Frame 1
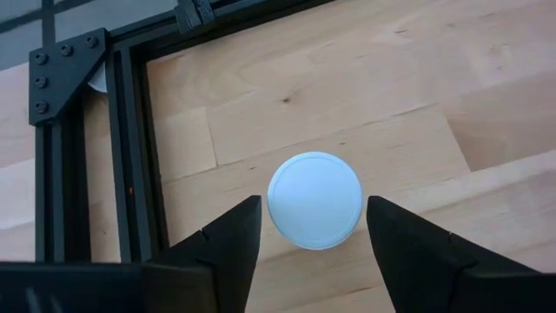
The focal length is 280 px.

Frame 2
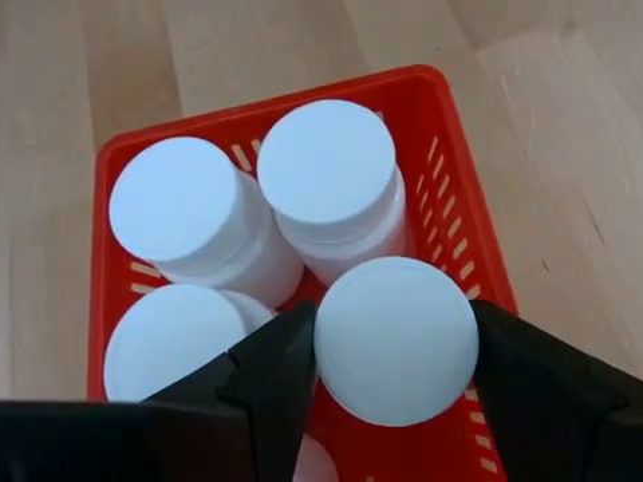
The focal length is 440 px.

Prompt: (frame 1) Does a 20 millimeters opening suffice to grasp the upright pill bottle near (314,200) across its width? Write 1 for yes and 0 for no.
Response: 0

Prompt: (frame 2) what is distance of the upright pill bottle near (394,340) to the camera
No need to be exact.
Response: 89 millimeters

